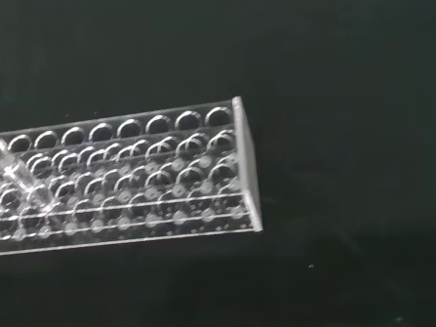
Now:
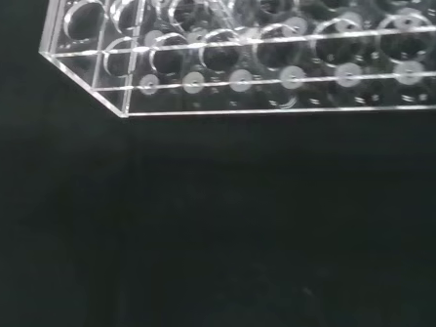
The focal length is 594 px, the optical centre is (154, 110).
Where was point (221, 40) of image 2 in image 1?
[29, 214]
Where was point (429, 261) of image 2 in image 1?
[127, 318]
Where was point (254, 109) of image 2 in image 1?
[53, 247]
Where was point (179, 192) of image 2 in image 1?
[10, 298]
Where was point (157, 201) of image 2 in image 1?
out of view
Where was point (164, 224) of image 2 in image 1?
[0, 318]
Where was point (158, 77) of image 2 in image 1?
out of view
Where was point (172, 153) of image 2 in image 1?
[6, 276]
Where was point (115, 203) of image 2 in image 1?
out of view
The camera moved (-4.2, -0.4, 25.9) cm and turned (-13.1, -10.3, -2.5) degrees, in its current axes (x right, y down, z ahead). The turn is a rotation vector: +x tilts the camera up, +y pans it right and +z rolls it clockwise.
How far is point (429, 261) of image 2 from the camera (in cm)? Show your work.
In image 1: (127, 318)
Lens distortion: small
Corrected for the turn = (127, 318) rotated by (13.1, 10.3, 2.5) degrees = (228, 176)
Disparity in x = 228 - 429 = -201 px
Pixels from centre = 228 - 154 = 74 px
Depth = (focal length * move right - pixels from centre * move ahead) / disparity = (594 * (-4.2) - 74 * 25.9) / (-201) = (-2494.8 - 1916.6) / (-201) = -4411.4 / (-201) = 21.9 cm
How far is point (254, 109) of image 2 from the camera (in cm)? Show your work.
In image 1: (53, 247)
Lens distortion: small
Corrected for the turn = (53, 247) rotated by (13.1, 10.3, 2.5) degrees = (160, 106)
Disparity in x = 160 - 254 = -94 px
Pixels from centre = 160 - 154 = 6 px
Depth = (focal length * move right - pixels from centre * move ahead) / disparity = (594 * (-4.2) - 6 * 25.9) / (-94) = (-2494.8 - 155.4) / (-94) = -2650.2 / (-94) = 28.2 cm
